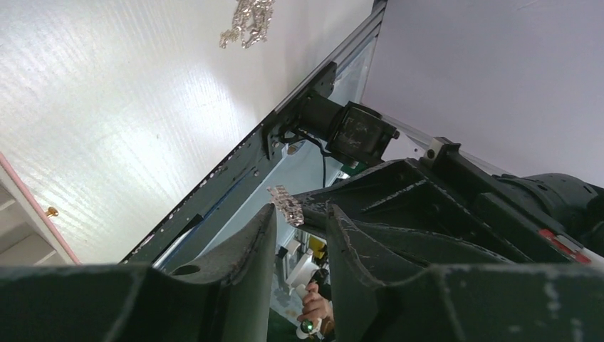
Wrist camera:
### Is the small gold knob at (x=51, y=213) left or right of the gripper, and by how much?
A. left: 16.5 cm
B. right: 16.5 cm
A

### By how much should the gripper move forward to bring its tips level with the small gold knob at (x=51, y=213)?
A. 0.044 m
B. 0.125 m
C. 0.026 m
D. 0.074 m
C

